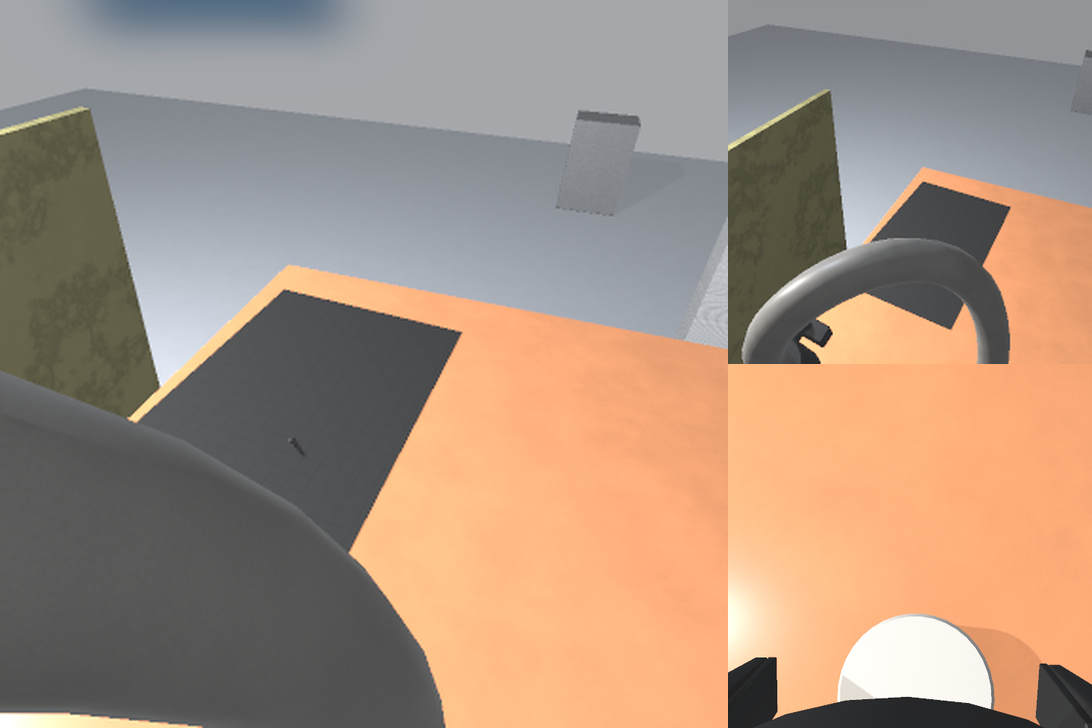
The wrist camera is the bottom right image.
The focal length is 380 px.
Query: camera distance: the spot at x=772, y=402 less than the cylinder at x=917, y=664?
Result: No.
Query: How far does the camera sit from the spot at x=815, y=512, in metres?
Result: Approx. 0.180 m.
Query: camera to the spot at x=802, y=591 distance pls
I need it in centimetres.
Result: Approx. 17.0 cm.
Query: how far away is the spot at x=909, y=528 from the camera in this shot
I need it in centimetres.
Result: Approx. 17.4 cm.
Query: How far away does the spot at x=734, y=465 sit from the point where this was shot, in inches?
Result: Approx. 7.5 in.
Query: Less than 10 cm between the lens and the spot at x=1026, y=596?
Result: No.
